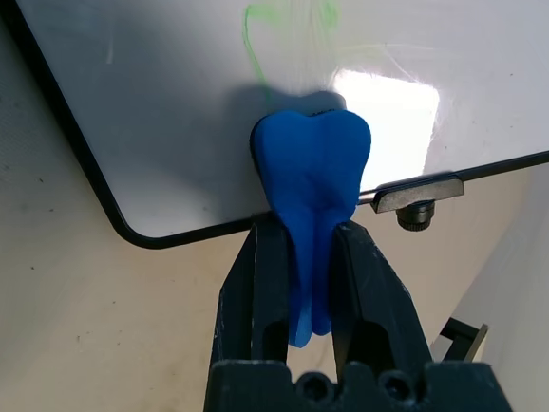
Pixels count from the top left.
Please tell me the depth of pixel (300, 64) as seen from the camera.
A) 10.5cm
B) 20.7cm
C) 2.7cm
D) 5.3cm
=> A)
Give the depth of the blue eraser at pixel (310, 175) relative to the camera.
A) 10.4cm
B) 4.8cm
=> A)
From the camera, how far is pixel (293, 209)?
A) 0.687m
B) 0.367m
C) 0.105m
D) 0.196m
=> C)
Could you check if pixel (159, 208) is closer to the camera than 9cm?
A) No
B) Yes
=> A)
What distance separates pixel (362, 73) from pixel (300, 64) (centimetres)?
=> 1.9cm
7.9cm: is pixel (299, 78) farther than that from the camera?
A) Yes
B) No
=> A)
